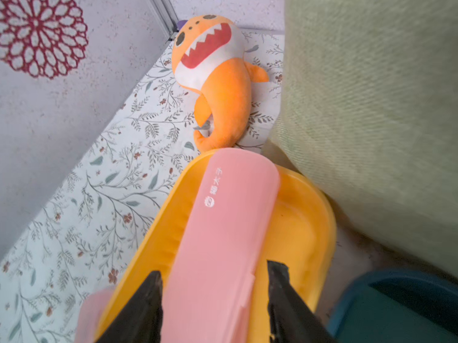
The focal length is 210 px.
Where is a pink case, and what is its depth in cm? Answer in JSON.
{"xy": [207, 290], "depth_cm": 18.9}
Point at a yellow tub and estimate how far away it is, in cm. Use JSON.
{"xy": [299, 243], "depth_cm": 22.8}
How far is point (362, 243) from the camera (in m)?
0.208
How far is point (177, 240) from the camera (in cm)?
25.9
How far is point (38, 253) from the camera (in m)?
0.359
